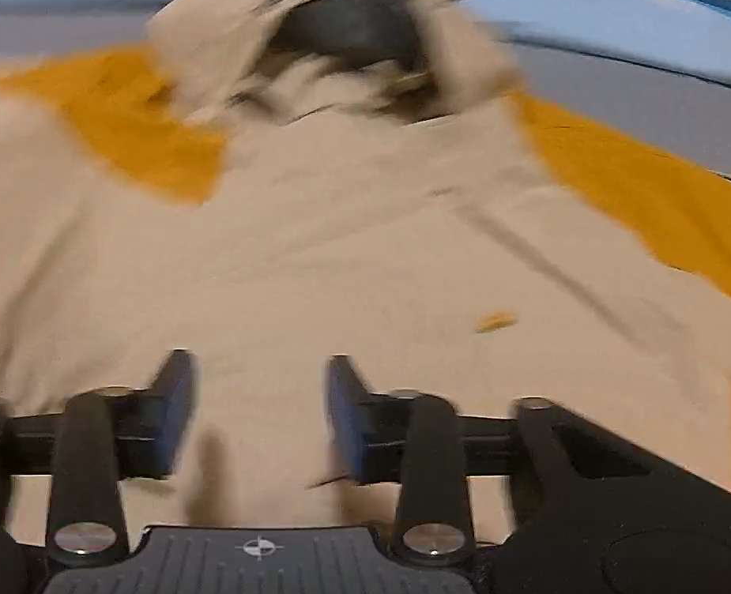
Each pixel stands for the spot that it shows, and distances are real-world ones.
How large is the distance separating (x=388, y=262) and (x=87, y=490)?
23.9cm

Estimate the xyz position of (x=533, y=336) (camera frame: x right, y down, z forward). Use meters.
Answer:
(0.082, 0.020, 0.279)

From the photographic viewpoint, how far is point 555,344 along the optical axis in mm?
277

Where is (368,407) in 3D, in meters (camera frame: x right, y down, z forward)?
(0.001, 0.020, 0.105)

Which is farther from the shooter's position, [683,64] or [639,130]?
[683,64]

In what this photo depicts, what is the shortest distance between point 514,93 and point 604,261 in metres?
0.130

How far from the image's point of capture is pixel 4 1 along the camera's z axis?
502 millimetres

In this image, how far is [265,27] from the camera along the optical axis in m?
0.349

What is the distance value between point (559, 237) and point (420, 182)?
8.6cm

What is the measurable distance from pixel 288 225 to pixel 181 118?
11.0 cm

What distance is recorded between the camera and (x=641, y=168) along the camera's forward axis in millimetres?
363

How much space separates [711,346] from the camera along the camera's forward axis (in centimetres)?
28.1

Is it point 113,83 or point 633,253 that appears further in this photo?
point 113,83

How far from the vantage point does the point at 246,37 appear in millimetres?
350

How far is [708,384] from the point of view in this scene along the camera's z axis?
26.5 centimetres

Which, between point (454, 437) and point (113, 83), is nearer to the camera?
point (454, 437)

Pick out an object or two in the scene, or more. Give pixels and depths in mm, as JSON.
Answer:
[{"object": "hood", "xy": [307, 15], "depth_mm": 376}, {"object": "jacket", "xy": [267, 252], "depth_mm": 292}]

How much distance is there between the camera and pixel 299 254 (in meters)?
0.293
